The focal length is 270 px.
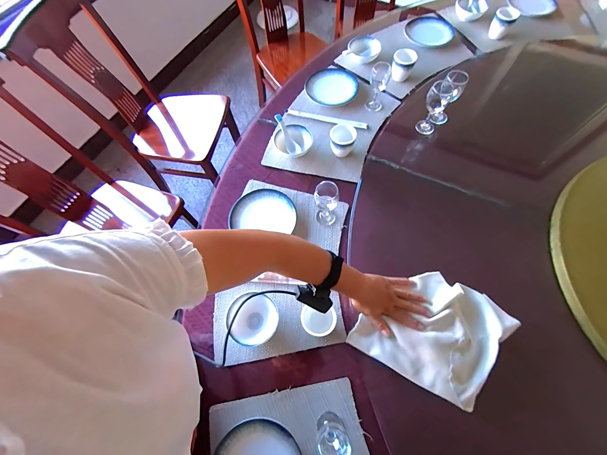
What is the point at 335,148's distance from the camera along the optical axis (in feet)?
2.526

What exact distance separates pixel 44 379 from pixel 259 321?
46.0 centimetres

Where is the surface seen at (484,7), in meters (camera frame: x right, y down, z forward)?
(0.713, -0.865, 1.061)

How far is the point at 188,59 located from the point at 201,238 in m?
2.489

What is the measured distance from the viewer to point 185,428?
0.313m

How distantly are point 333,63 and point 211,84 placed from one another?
1435 mm

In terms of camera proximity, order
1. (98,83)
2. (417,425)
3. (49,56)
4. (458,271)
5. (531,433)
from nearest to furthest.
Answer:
1. (531,433)
2. (417,425)
3. (458,271)
4. (49,56)
5. (98,83)

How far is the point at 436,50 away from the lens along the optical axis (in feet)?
3.367

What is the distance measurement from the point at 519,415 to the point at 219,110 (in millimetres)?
1669

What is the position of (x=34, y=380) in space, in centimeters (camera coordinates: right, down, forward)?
(-17.4, 9.9, 17.5)

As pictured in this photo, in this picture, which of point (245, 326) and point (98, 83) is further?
point (98, 83)

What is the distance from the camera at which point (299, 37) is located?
1.703 metres

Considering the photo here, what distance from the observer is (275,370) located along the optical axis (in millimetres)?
591

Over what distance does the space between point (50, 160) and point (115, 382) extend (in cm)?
139.5

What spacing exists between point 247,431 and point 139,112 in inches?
57.04

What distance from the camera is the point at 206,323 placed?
0.639 meters

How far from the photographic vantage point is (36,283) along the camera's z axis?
0.596 ft

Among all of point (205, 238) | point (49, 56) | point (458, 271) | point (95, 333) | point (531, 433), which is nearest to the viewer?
point (95, 333)

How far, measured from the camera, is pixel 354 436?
0.529 metres

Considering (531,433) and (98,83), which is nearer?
(531,433)

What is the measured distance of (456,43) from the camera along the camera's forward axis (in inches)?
40.58

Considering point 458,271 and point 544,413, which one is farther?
point 458,271

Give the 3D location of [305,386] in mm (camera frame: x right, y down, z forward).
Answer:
(3, 338, 574)
